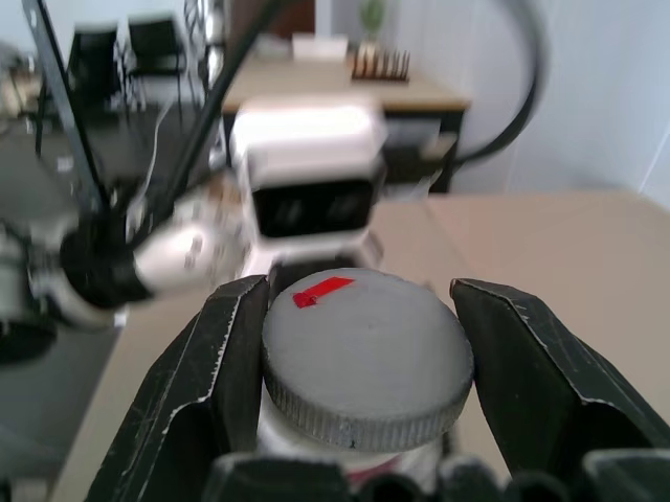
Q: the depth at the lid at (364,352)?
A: Approx. 8.8 cm
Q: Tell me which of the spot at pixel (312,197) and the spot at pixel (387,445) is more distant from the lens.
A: The spot at pixel (312,197)
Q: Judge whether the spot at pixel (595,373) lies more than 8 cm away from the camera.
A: No
